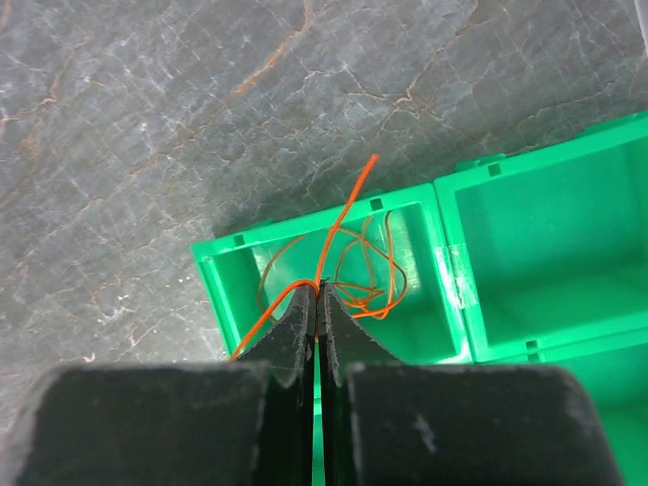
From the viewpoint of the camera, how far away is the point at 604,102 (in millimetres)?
289

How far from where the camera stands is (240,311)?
12.09 inches

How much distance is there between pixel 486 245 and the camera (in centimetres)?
31.4

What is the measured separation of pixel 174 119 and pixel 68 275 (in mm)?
172

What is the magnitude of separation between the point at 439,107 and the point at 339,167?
0.088 metres

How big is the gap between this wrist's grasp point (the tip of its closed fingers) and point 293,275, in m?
0.184

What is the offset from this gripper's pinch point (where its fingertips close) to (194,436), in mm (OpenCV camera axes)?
(-8, -2, -117)

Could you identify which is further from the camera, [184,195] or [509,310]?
[184,195]

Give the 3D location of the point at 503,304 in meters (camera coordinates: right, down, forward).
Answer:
(0.141, 0.047, 0.306)

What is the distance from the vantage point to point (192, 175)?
1.071ft

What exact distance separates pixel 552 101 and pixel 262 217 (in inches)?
9.38

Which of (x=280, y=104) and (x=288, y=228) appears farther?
(x=280, y=104)

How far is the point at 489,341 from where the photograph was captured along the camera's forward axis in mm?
254

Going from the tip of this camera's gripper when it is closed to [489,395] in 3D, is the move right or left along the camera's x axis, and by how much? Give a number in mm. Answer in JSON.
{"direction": "right", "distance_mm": 16}

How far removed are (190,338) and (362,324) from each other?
0.505ft

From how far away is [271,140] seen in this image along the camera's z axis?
0.315 m

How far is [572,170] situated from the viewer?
29.8cm

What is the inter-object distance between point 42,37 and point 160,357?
0.285 metres

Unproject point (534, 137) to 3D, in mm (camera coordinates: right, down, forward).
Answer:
(160, -81, 297)

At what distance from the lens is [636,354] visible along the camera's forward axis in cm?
31.6

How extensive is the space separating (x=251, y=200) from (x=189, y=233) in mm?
61

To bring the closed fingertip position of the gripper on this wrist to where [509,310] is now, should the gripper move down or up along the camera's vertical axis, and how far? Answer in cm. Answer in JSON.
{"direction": "down", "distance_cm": 3.1}

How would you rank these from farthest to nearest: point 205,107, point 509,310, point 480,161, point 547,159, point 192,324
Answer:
1. point 192,324
2. point 205,107
3. point 509,310
4. point 480,161
5. point 547,159

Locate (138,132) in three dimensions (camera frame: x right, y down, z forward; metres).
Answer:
(-0.152, -0.092, 0.324)

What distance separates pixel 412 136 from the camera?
0.305 metres

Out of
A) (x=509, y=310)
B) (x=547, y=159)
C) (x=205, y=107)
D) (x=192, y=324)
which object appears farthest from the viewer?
(x=192, y=324)
